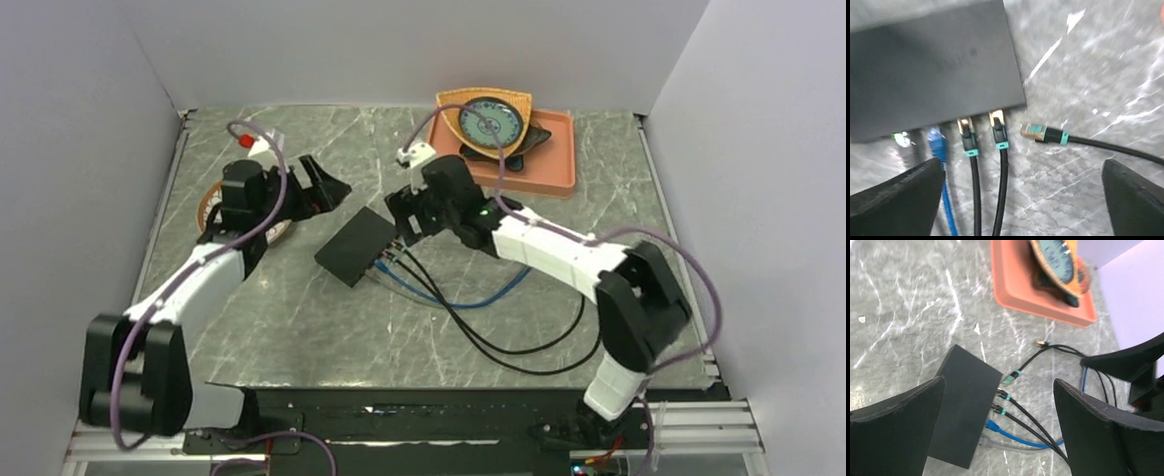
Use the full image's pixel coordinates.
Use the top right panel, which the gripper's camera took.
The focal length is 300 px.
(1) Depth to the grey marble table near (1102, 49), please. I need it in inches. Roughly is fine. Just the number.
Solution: 11
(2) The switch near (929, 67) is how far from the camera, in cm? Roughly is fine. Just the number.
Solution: 27
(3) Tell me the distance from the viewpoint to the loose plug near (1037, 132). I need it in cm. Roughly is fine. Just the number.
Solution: 27
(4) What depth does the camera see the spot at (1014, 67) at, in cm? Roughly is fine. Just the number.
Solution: 26
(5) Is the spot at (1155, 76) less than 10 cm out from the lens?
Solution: No
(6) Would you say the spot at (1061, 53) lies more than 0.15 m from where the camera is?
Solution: Yes
